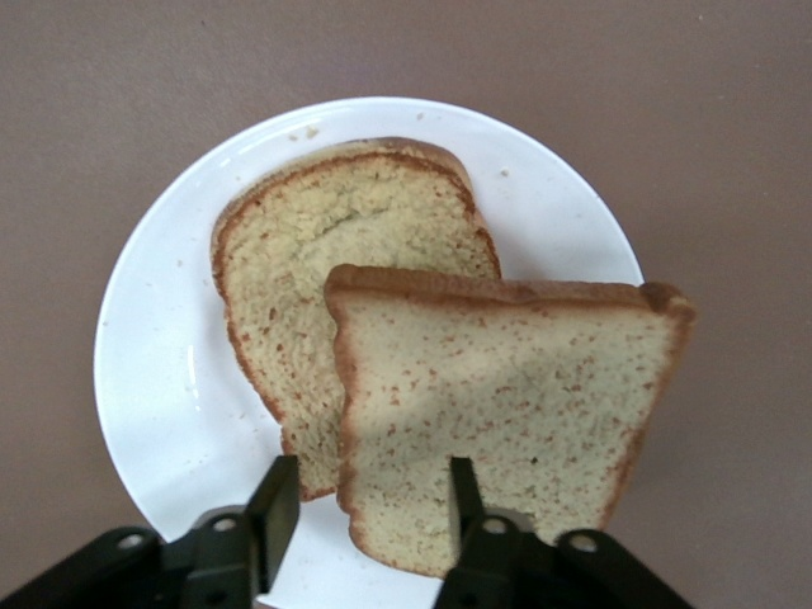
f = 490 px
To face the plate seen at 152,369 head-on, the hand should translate 3 inches left and 1 inch up.
